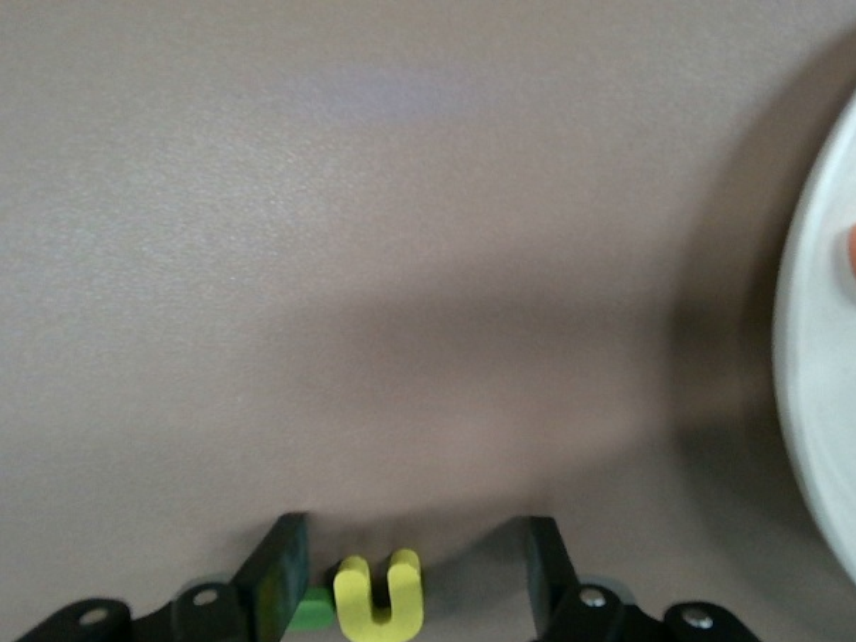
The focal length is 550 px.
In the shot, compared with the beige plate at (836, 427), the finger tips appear lower.
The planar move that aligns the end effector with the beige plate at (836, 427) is 0.12 metres right and 0.04 metres up.
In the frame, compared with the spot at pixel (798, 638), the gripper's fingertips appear higher.
